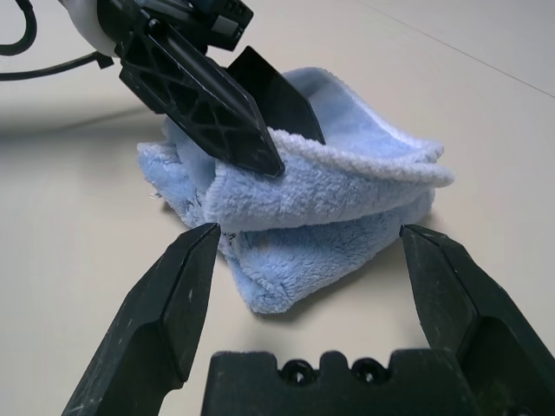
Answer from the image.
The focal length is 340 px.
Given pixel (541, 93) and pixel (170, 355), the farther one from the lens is pixel (541, 93).
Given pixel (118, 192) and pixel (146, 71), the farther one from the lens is pixel (118, 192).
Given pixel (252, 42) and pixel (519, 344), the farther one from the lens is pixel (252, 42).
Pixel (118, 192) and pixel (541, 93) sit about 0.45 m from each other.
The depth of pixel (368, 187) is 0.15 m.
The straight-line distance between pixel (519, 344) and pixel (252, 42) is 0.43 m.
